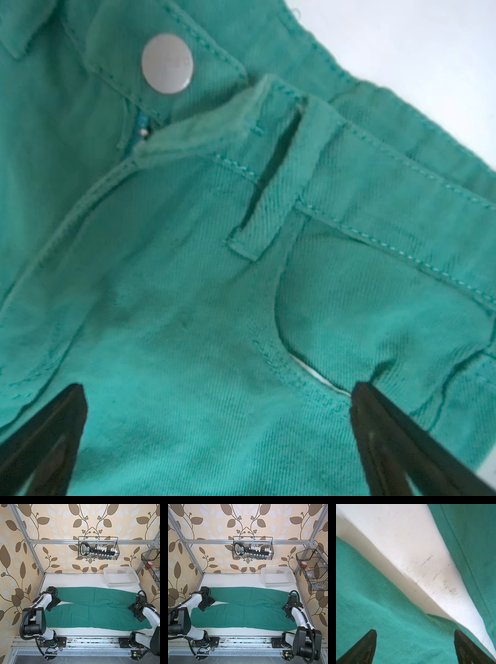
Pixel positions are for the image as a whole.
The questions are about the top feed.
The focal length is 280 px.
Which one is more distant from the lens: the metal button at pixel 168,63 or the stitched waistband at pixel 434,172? The stitched waistband
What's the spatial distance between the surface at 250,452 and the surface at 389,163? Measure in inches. Approximately 5.4 inches
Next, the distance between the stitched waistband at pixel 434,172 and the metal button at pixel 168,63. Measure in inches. Approximately 4.3 inches
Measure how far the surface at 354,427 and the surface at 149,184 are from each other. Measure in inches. Approximately 4.3 inches
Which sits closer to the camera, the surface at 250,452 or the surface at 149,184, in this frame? The surface at 149,184
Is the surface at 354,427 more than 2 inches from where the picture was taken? Yes
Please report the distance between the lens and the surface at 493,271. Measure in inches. Approximately 4.9 inches
